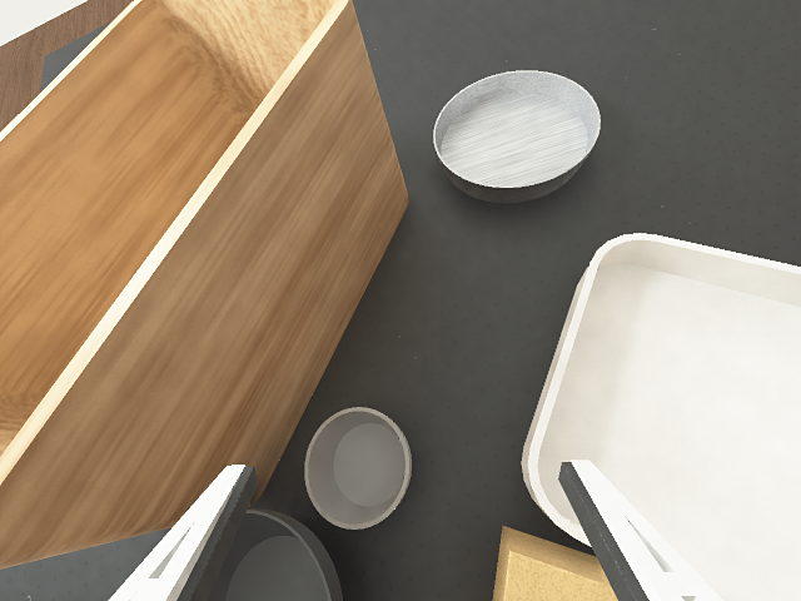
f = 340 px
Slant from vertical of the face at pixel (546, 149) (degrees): 90°
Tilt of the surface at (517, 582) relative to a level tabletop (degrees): 0°
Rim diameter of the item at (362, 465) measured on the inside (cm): 6.0 cm
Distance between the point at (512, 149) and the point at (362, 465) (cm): 27.9 cm
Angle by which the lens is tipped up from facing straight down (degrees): 27°
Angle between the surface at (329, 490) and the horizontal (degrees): 75°
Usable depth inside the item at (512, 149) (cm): 1.8 cm
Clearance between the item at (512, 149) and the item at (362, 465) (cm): 18.5 cm
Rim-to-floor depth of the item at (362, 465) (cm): 2.7 cm
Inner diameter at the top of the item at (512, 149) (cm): 12.9 cm
